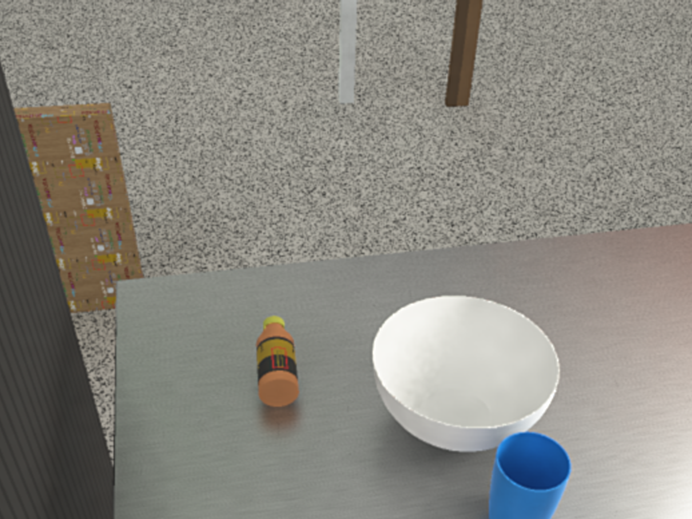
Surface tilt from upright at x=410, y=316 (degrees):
8
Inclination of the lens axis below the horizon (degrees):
38
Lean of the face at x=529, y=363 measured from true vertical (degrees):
25
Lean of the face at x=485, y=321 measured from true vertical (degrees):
15
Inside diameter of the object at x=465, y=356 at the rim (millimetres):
225
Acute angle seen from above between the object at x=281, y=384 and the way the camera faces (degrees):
8
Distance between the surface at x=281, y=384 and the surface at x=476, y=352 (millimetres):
267
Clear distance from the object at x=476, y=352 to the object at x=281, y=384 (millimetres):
107
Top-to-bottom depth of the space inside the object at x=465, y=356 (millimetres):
110
